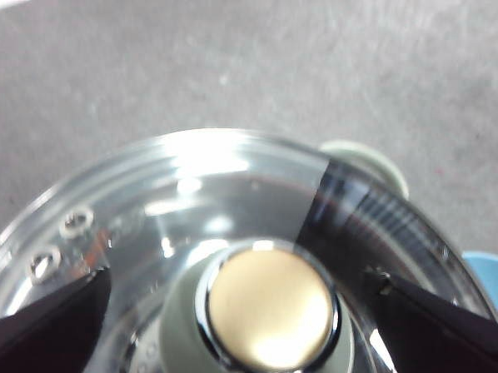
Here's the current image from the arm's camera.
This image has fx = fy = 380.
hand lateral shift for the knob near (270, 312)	0.010 m to the right.
